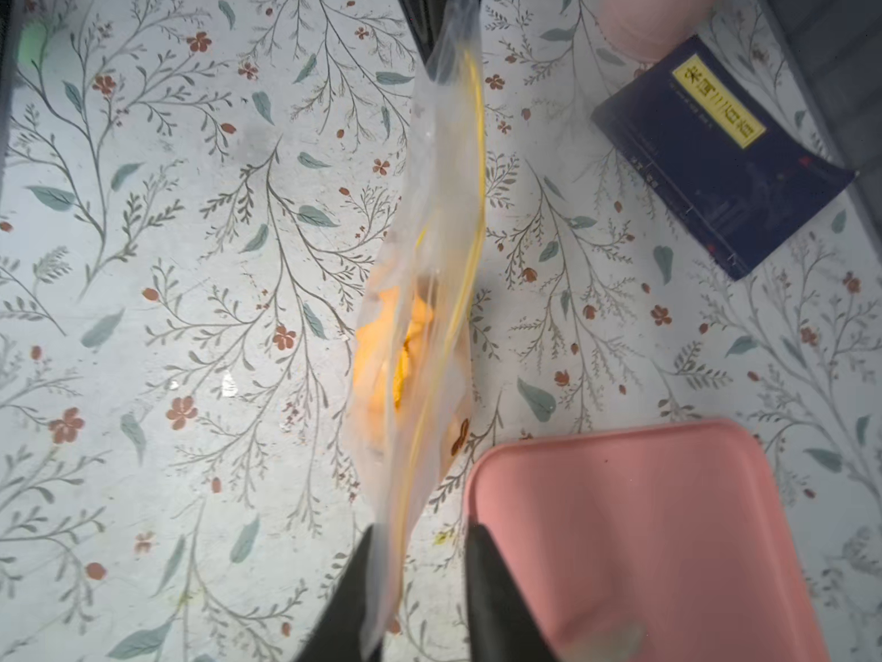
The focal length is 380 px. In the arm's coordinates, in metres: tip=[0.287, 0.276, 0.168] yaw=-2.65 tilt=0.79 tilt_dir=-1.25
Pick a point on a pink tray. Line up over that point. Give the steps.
Pink tray: at (638, 526)
Going straight down, the gripper lands at: (390, 496)
Error right in the picture ≈ 0.166 m
Error up in the picture ≈ -0.019 m
Picture right, in the arm's axes = (cos(yaw), sin(yaw)) = (cos(-2.65), sin(-2.65)) = (-0.882, -0.472)
Picture up, in the arm's axes = (-sin(yaw), cos(yaw)) = (0.472, -0.882)
Move = error right × picture right + error up × picture up = 0.166 × (-0.882, -0.472) + (-0.019) × (0.472, -0.882) = (-0.155, -0.062) m
New position = tip + move = (0.287, 0.276) + (-0.155, -0.062) = (0.132, 0.214) m
Length of the move = √((-0.155)² + (-0.062)²) = 0.167 m
Lined up before moving (within 0.02 m)? 0.167 ≥ 0.02, so no
